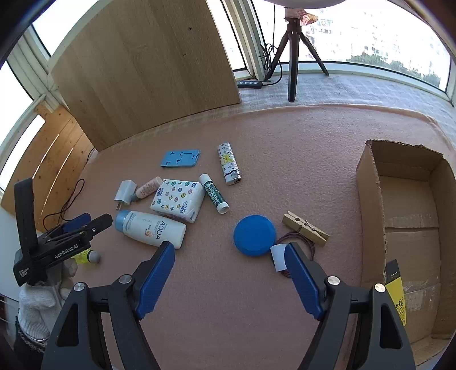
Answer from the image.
To lose sight of the clothespin as quickly as possible by panning, which way should the camera go, left or right?
left

After an up-down flip of the picture, where would the clothespin sit relative to the tissue pack: right or left?
right

To set a block down between the sunscreen bottle at (151, 228) and the blue lid in the image, which side of the sunscreen bottle at (151, 228) should it go on, right or left?
right

From the camera's view, which way should the blue lid not be slid if it is meant to get closer to the sunscreen bottle at (151, 228) sideways: right or left?
right

